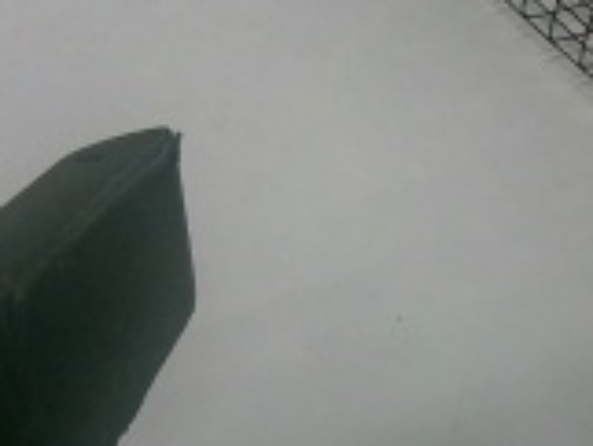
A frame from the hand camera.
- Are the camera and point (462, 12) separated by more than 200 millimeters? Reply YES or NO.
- YES
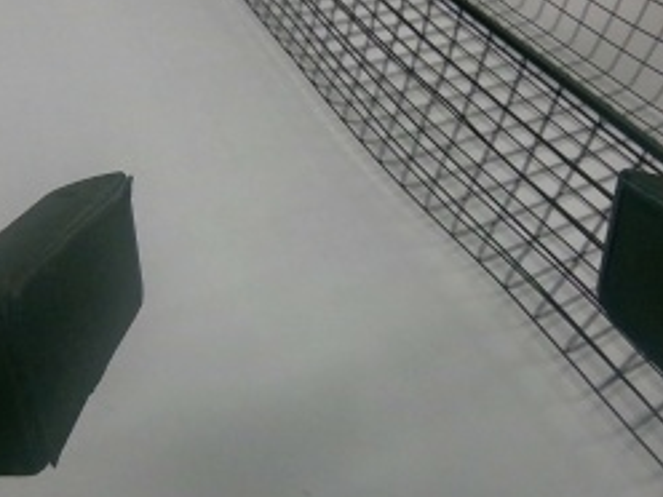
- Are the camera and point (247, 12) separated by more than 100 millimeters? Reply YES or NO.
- YES
